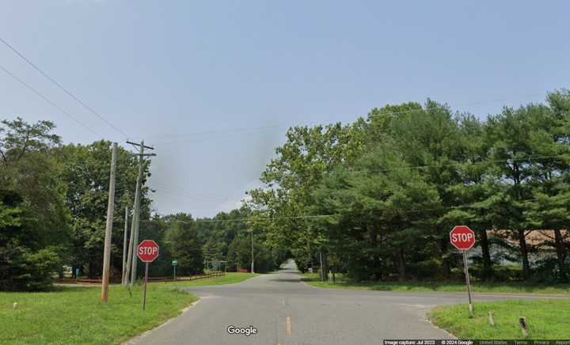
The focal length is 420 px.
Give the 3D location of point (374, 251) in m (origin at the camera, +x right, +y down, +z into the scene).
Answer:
(7.40, 6.49, 34.31)

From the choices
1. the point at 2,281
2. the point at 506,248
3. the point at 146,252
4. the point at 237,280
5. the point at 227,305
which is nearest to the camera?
the point at 146,252

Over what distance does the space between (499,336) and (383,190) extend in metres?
22.6

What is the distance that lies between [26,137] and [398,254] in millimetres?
31561

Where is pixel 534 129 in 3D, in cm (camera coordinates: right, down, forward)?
(1759, -304, 2933)

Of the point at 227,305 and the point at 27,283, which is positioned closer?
the point at 227,305

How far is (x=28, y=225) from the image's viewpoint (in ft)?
97.8

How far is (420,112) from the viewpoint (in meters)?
34.8

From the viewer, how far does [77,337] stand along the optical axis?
988cm

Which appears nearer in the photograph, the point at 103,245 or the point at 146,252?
the point at 146,252

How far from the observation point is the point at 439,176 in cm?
3155

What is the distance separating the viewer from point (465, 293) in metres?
24.8

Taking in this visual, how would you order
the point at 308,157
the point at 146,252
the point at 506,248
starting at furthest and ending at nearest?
1. the point at 308,157
2. the point at 506,248
3. the point at 146,252

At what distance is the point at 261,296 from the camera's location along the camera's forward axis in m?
24.7

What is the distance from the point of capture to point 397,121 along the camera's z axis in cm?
3747

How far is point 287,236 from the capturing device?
4434 cm

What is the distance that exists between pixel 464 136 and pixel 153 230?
4351cm

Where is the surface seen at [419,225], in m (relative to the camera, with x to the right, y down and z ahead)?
(10.15, 4.04, 31.50)

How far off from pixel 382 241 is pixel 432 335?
2529 cm

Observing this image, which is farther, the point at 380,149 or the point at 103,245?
the point at 103,245

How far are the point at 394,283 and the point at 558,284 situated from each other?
1103 centimetres

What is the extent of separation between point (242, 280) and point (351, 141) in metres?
24.1

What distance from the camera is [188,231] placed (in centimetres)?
7975
